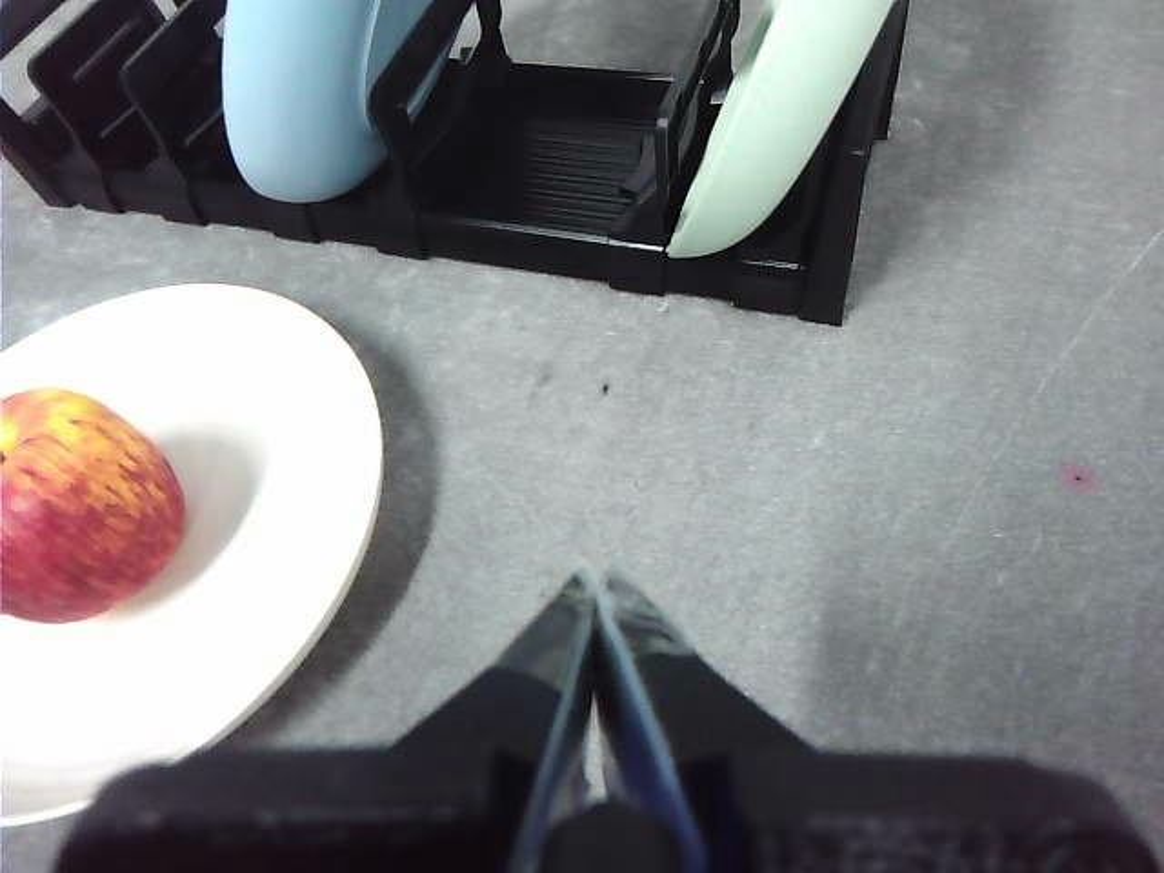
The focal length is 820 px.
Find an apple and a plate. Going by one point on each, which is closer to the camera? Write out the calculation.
Apple: at (82, 504), depth: about 24.8 cm
Plate: at (273, 473), depth: about 30.1 cm
Comparison: 24.8 < 30.1
Closer: apple
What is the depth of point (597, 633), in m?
0.111
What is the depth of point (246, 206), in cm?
37.3
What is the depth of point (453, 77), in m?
0.379
